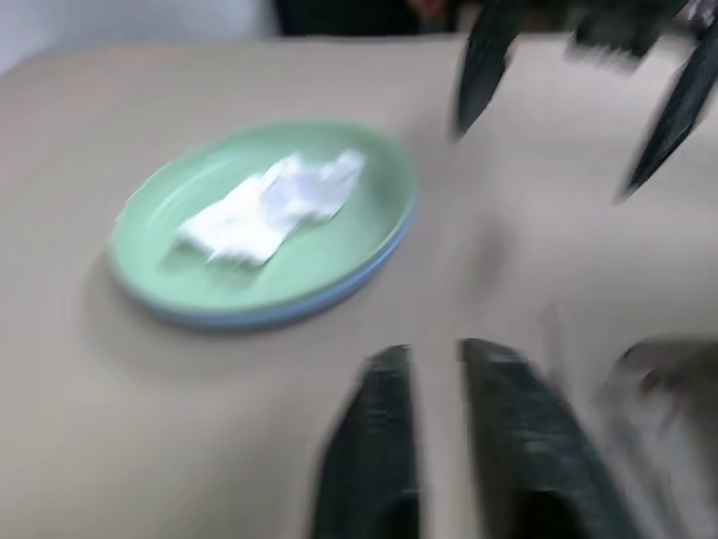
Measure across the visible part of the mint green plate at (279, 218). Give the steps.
Real size ~ 18.3 cm
Opposite edges: (111, 255), (416, 189)
Size in the image = sqrt((416 - 111)**2 + (255 - 189)**2) = 312 px
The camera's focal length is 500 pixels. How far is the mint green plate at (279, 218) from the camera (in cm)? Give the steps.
Depth = focal length * real size / size in the image = 500 * 18.3 / 312 = 29.3 cm
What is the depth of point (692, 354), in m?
0.234
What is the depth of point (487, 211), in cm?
31.8
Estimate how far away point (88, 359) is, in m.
0.260
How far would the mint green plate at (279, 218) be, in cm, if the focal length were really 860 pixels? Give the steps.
Depth = focal length * real size / size in the image = 860 * 18.3 / 312 = 50.4 cm
